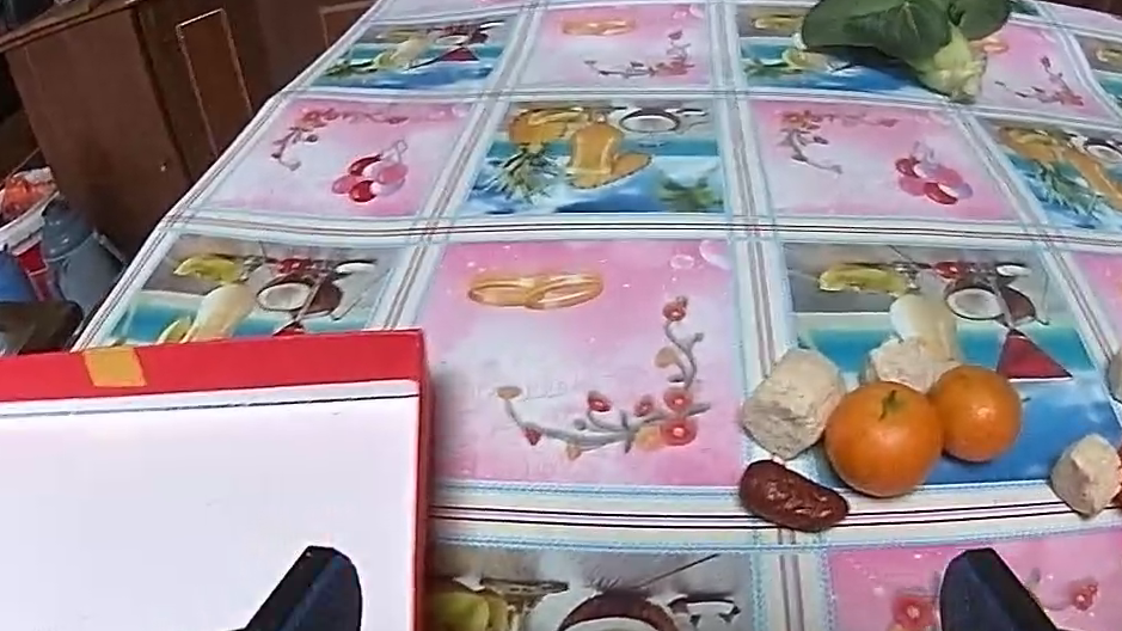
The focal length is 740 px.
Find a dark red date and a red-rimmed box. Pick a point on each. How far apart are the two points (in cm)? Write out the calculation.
Dark red date: pixel (786, 498), depth ~ 20.2 cm
Red-rimmed box: pixel (36, 537), depth ~ 17.9 cm
Offset in the image plane ~ 24.7 cm
Depth offset = 20.2 - 17.9 = 2.3 cm
Total distance = sqrt(offset in the image plane**2 + depth offset**2) = sqrt(24.7**2 + 2.3**2) = 24.8 cm
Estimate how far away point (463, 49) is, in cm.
48.1
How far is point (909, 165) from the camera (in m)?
0.359
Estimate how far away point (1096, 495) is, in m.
0.193
